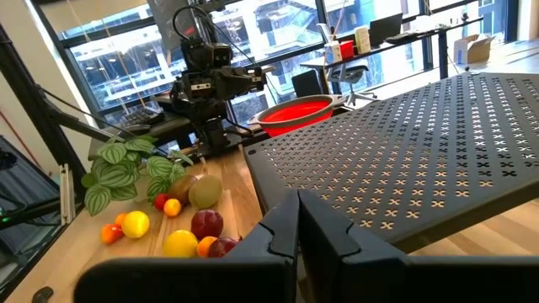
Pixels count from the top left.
Estimate the camera's range to the red fruit at (206,222).
Its depth is about 16.1 in.
offset fingertips→the lemon at (180,244), gripper frame, all three axes
It needs 5.6 in left, 7.7 in down and 8.3 in forward.
How far do the fingertips need to slide left or right to match up with the red fruit at (206,222)?
Just about 4.5 in left.
What vertical offset, in the gripper frame, lies between the red fruit at (206,222) and the gripper's approach axis?
Move 7.3 in down.
